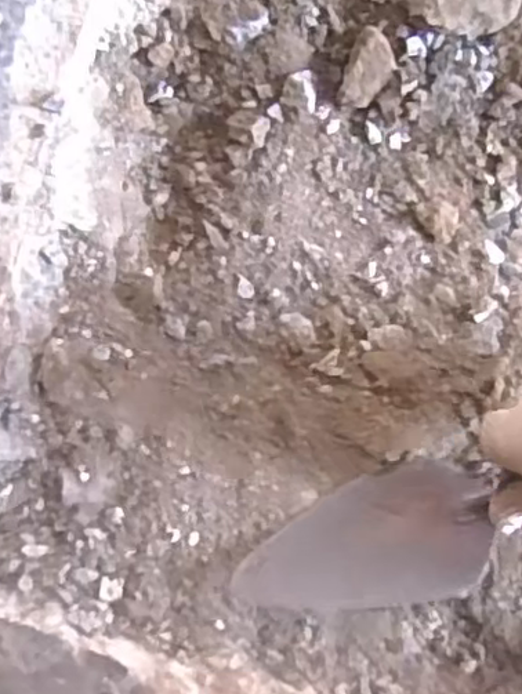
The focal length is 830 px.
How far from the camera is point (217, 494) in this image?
0.555 m

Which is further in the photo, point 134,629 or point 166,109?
point 166,109

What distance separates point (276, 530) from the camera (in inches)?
21.66

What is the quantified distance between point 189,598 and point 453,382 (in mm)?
223

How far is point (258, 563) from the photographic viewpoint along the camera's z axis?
53.6cm

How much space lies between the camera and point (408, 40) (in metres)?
0.569

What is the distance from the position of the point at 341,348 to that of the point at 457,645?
0.678ft

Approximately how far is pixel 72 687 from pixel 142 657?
4.6 cm

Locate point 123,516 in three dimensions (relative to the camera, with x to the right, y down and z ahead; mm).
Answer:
(-90, 111, 553)

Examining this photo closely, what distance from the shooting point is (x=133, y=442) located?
0.556 metres

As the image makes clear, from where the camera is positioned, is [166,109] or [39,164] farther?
[166,109]

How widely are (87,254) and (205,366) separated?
11.0 centimetres

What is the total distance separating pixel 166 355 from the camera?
56.6cm

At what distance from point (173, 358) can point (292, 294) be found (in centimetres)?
9.2

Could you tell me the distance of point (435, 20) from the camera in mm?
549

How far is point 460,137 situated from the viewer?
1.909 feet

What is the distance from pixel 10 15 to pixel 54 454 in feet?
0.960

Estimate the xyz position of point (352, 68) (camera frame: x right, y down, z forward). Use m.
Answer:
(0.064, -0.195, 0.572)

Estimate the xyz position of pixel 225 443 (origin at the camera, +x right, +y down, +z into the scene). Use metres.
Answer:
(-0.023, 0.064, 0.558)

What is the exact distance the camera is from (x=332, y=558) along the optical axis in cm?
53.3
